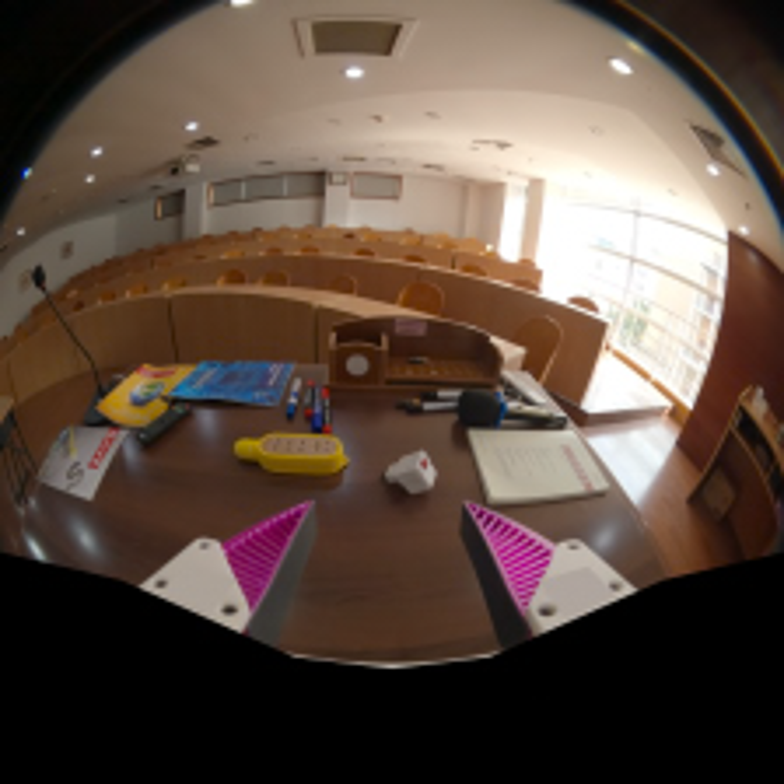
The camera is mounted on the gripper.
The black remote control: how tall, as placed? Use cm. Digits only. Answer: 2.5
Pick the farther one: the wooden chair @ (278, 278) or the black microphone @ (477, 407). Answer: wooden chair
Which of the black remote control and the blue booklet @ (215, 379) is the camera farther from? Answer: blue booklet
